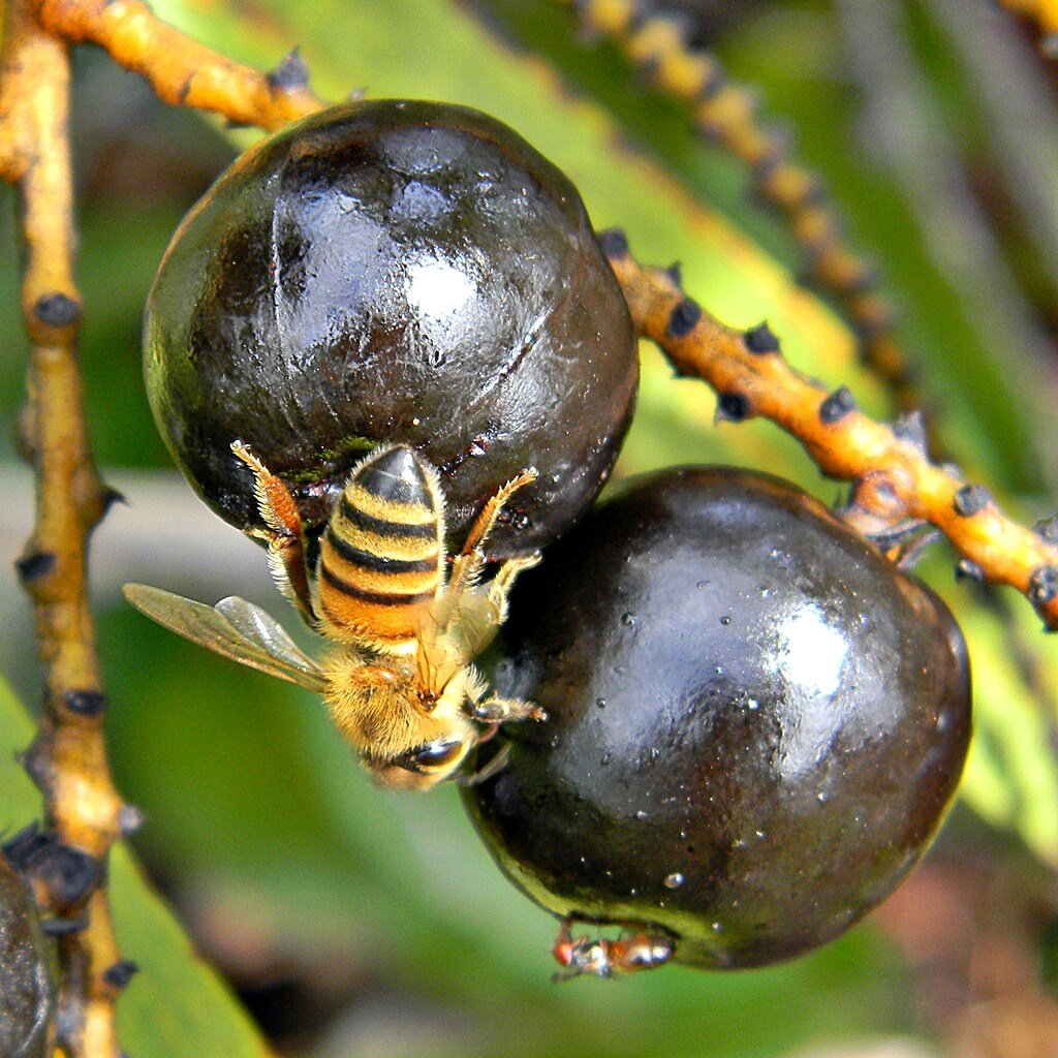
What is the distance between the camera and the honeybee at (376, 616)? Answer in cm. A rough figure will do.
It's 7 cm away.

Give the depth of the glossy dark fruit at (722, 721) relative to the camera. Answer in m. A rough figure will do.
0.07 m or so.

